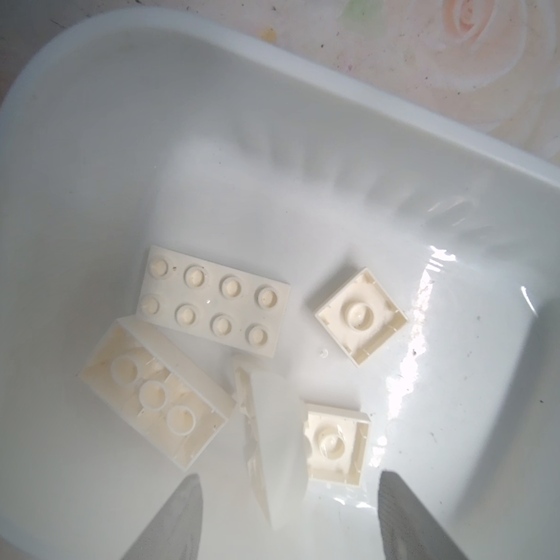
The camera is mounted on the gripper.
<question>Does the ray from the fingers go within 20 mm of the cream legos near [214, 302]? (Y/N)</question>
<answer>N</answer>
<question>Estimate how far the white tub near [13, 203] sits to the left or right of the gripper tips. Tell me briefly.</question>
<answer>Roughly 85 mm to the left.</answer>
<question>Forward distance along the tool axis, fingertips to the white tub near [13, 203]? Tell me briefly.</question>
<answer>40 mm or so.</answer>
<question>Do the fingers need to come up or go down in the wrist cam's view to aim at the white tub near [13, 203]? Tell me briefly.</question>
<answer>Move the hand up.</answer>
